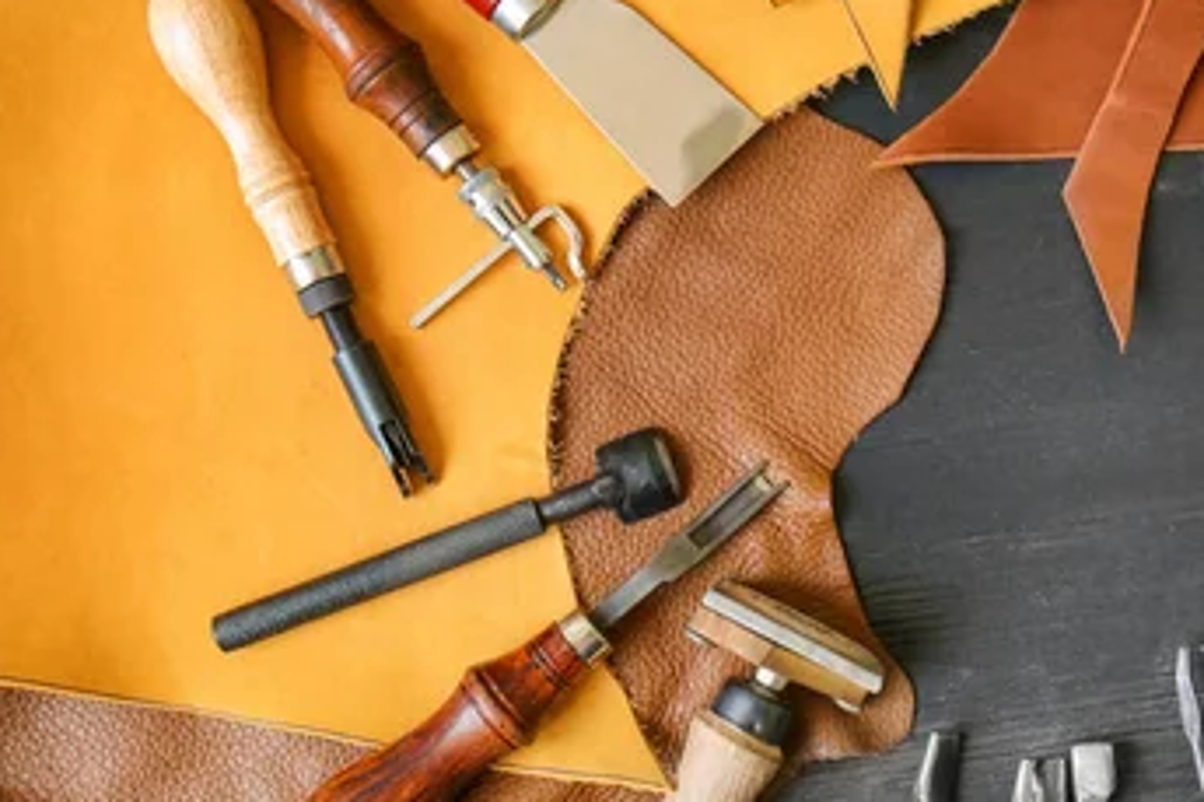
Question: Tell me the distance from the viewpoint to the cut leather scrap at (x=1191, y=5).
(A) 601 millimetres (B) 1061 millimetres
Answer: A

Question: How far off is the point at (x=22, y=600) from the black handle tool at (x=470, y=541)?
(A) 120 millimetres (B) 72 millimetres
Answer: A

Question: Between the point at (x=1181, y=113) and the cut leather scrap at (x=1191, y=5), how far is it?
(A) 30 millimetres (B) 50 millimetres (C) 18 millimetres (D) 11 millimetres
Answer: A

